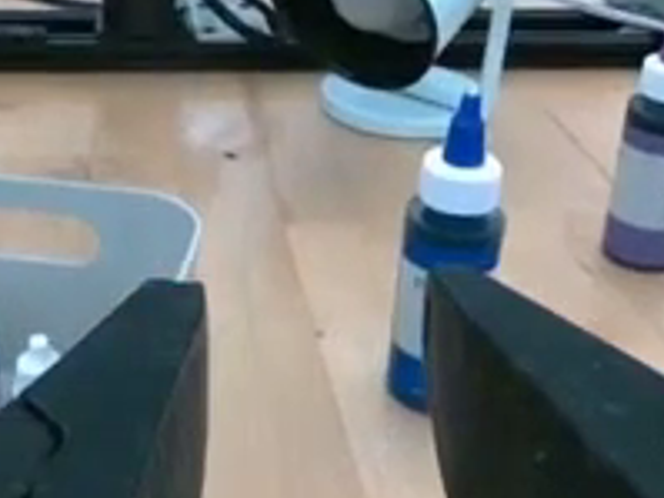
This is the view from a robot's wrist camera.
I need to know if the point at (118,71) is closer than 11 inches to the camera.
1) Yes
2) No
2)
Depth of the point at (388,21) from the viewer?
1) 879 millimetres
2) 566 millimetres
2)
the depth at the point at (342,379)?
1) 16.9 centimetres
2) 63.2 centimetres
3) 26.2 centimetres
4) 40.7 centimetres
4)
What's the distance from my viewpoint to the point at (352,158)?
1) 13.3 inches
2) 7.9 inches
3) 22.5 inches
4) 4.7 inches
3)
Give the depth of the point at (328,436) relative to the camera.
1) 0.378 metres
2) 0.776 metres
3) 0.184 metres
1)
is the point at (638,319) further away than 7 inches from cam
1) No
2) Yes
2)
